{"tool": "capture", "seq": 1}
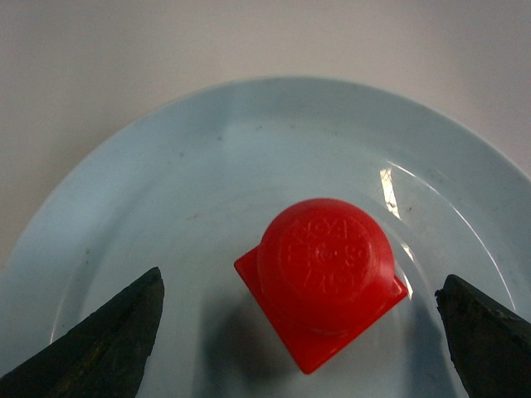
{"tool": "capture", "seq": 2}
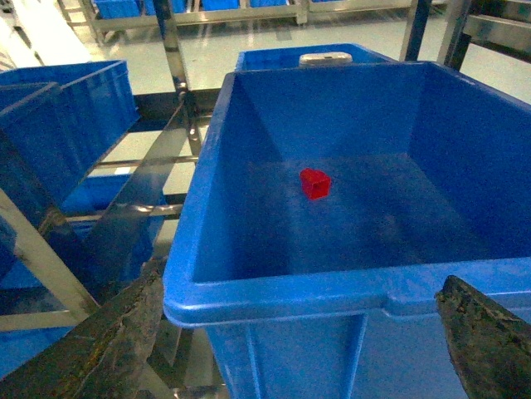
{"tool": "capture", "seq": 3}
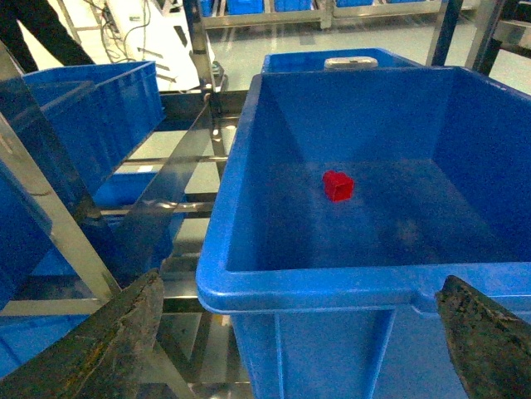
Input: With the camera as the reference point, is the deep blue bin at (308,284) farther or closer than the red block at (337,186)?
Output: closer
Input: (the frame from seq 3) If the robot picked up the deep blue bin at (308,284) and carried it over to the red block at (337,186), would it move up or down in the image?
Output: up
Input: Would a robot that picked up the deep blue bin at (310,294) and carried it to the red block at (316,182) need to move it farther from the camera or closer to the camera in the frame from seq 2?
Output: farther
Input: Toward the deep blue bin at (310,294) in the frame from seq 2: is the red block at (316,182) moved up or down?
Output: down
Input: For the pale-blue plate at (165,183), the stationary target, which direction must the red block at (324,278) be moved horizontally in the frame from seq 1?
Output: left
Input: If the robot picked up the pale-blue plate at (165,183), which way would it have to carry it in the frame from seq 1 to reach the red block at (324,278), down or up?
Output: down
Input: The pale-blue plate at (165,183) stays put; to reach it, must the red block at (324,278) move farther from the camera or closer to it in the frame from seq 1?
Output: farther
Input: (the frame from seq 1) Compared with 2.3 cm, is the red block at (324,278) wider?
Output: Yes
